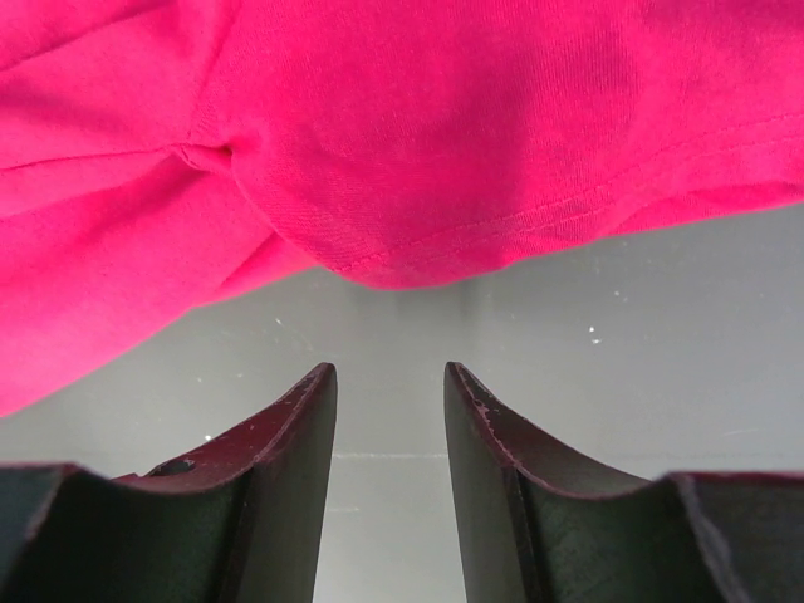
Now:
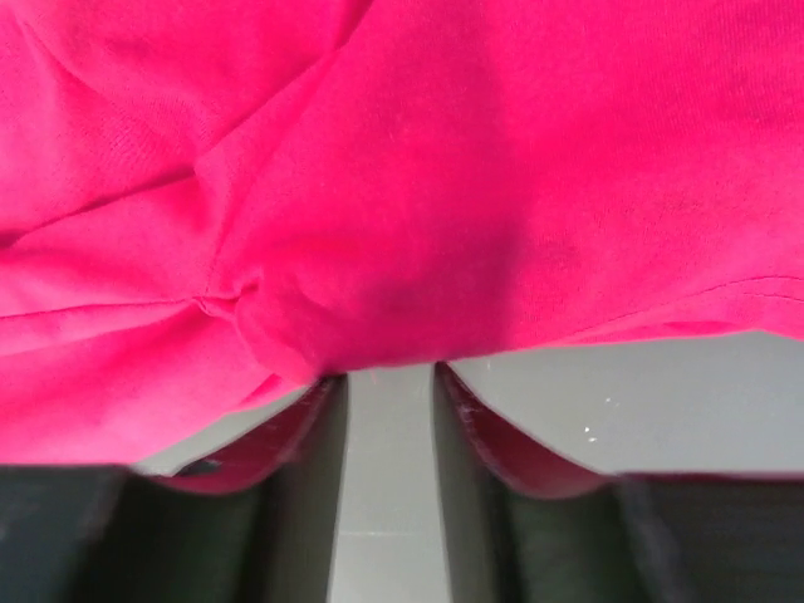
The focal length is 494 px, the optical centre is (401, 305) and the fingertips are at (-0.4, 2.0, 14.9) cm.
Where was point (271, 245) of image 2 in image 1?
[262, 75]
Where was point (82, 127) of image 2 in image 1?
out of view
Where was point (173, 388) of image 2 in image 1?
[149, 262]
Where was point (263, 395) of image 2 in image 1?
[249, 273]
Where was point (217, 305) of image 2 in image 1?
[203, 154]
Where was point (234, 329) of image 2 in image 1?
[224, 183]
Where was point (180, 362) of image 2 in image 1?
[159, 228]
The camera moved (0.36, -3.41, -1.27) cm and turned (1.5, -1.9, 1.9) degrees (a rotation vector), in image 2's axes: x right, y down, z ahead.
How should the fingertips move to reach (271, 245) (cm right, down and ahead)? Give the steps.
Match in image 1: (262, 75)
Lens distortion: small
With the camera's turn undone = (262, 75) rotated by (-1.5, 1.9, -1.9) degrees = (274, 97)
Disparity in y = 97 - 245 = -148 px
Pixels from centre = 97 - 305 = -208 px
Depth = (focal length * move down - pixels from centre * move ahead) / disparity = (494 * (-3.41) - (-208) * (-1.27)) / (-148) = (-1684.54 - 264.16) / (-148) = -1948.7 / (-148) = 13.2 cm
Right of the camera = (x - centre x) * depth / focal length = (271 - 401) * 13.2 / 494 = -3.5 cm
Down from the camera = (y - centre y) * depth / focal length = (245 - 305) * 13.2 / 494 = -1.6 cm
Offset = (right, down, depth) - fingertips = (-3.5, -1.6, 13.2) - (-0.4, 2.0, 14.9) = (-3.1, -3.6, -1.7) cm
Would closing now pinch that exact spot? no
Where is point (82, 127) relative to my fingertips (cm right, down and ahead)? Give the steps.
Match in image 1: out of view, so can't triangulate
Depth by eye ~ 13.7 cm
Right of the camera ~ -9.0 cm
Down from the camera ~ -5.0 cm
Offset = (right, down, depth) - fingertips = (-9.0, -5.0, 13.7) - (-0.4, 2.0, 14.9) = (-8.6, -7.0, -1.2) cm
Would closing now pinch that exact spot? no
